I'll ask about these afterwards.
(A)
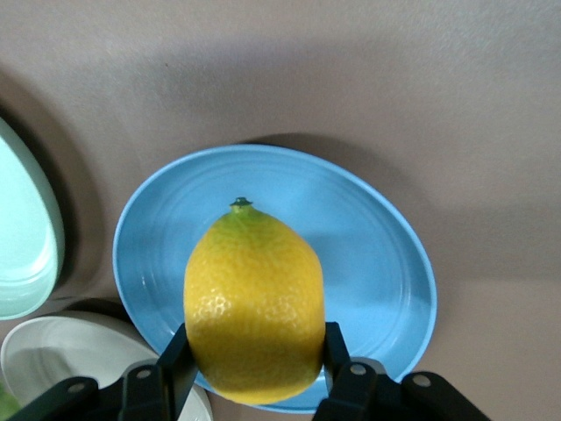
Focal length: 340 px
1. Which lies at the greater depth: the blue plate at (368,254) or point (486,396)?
point (486,396)
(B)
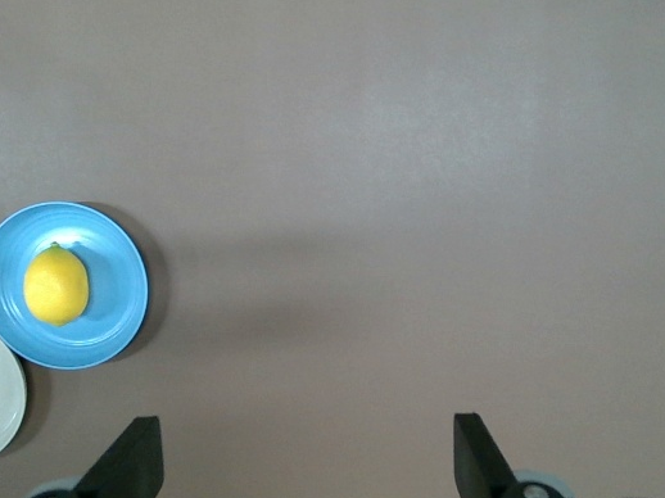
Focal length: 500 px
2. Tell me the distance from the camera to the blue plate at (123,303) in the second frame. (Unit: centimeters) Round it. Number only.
59
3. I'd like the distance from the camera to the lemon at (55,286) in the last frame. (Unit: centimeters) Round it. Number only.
54
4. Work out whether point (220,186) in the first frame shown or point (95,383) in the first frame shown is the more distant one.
point (220,186) in the first frame shown
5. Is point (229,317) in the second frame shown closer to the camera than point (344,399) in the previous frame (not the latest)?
no
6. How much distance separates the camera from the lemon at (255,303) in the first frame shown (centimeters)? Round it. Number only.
12
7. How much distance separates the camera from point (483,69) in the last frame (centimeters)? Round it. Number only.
56
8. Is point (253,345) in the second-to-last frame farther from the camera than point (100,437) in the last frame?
no
